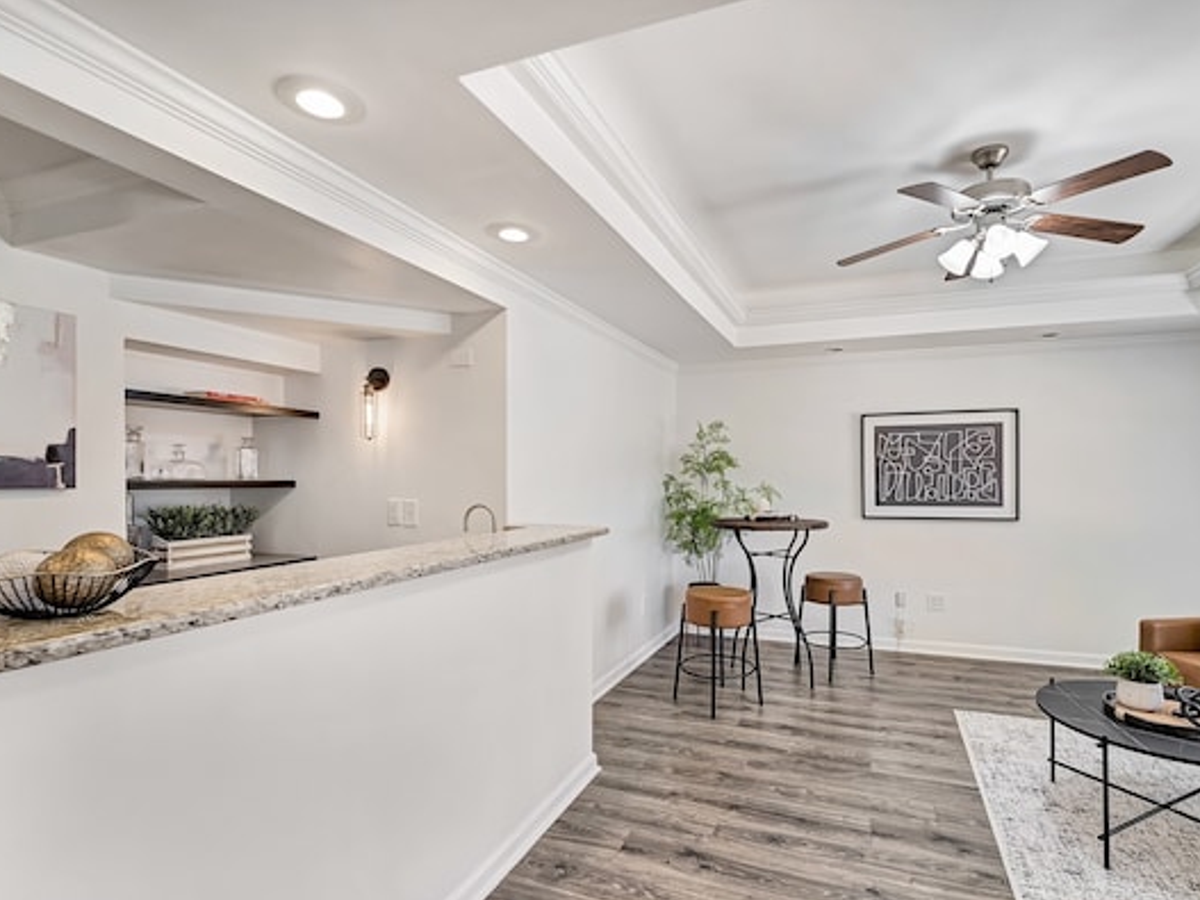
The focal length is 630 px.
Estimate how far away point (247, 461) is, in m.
3.583
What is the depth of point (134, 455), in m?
3.116
